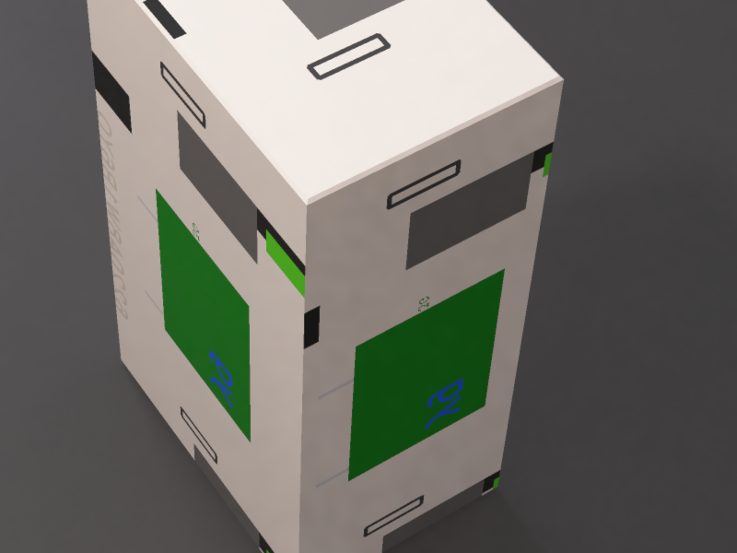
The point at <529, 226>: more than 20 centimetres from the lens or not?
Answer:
Yes
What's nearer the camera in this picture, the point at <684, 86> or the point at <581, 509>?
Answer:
The point at <581, 509>
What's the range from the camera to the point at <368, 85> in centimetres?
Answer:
Approx. 43.9 centimetres
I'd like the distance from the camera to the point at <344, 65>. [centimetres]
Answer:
Approx. 44.2 centimetres
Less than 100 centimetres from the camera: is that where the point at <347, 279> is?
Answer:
Yes
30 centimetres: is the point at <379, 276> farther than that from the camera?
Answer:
Yes
